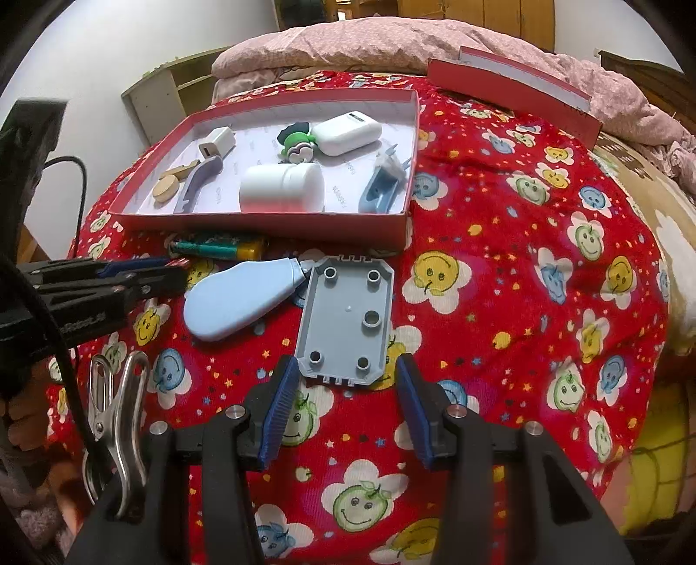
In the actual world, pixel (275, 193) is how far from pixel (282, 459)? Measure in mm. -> Approx. 139 millimetres
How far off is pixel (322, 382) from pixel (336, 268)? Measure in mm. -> Approx. 60 millimetres
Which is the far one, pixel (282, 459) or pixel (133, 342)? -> Pixel (133, 342)
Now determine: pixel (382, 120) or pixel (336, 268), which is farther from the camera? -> Pixel (382, 120)
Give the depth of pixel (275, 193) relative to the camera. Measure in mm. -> Approx. 137 millimetres
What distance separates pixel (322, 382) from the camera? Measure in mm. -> Approx. 126 millimetres
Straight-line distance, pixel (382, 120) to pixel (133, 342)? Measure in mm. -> Approx. 288 millimetres
